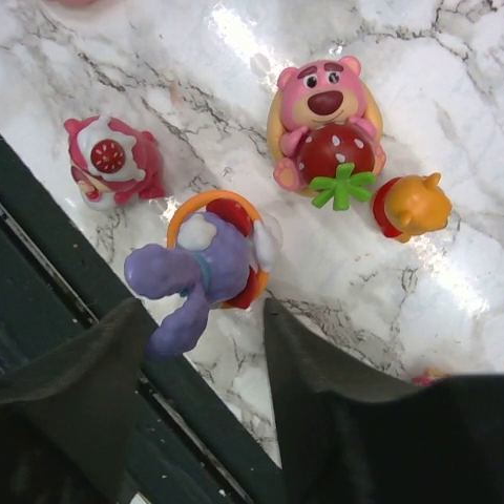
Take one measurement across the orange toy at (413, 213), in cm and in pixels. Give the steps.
Real size ≈ 2.5 cm
Edge pixels: (401, 178), (421, 234)
Size in pixels = √((421 − 401)² + (234 − 178)²) = 59 px
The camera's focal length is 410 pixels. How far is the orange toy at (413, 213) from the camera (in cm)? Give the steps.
Distance = focal length × real size ÷ size in pixels = 410 × 2.5 ÷ 59 = 17.4 cm
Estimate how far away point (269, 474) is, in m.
0.241
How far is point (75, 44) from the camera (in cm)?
21.9
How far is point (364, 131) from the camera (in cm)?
16.4
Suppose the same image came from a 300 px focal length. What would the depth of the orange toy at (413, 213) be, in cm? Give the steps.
Distance = focal length × real size ÷ size in pixels = 300 × 2.5 ÷ 59 = 12.7 cm
